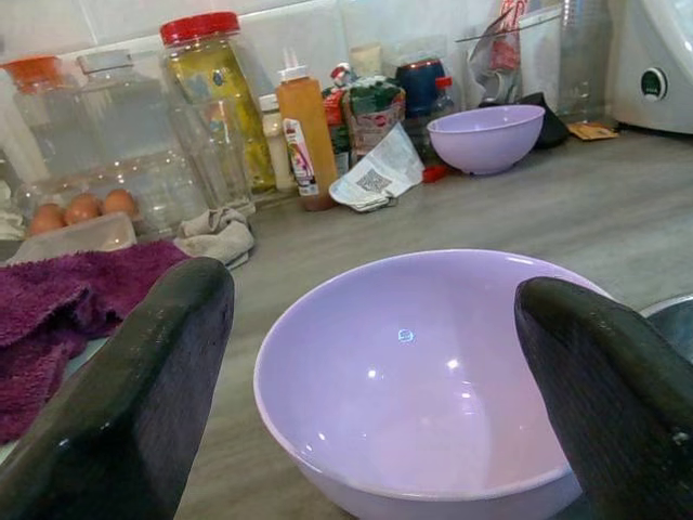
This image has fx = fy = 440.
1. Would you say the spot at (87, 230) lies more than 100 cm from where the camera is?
no
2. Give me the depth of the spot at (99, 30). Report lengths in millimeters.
Roughly 628 mm.
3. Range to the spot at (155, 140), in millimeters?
About 647 mm.
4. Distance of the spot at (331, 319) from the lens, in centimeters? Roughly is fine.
Looks like 23 cm.
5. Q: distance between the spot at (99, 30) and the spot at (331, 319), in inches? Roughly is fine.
Estimated: 25 in.
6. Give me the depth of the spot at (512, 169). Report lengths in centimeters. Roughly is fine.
Close to 54 cm.
